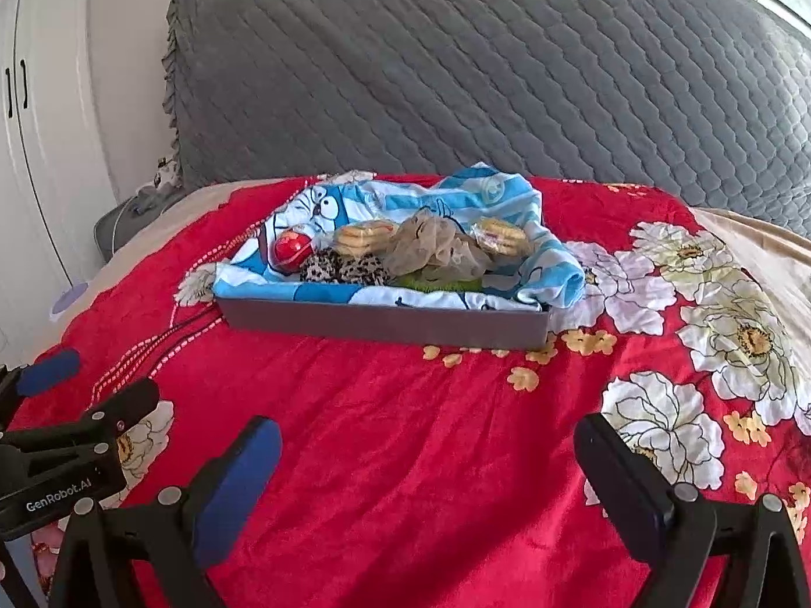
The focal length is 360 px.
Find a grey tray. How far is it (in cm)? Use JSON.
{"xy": [387, 324], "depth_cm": 27.3}
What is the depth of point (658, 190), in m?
0.47
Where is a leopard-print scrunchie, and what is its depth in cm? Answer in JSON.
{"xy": [344, 270], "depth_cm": 32.8}
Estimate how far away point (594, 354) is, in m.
0.24
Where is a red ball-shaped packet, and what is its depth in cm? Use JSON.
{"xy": [291, 251], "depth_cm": 34.8}
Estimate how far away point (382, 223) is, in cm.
36.7
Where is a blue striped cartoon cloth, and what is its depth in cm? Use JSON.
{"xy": [492, 193], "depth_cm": 39.1}
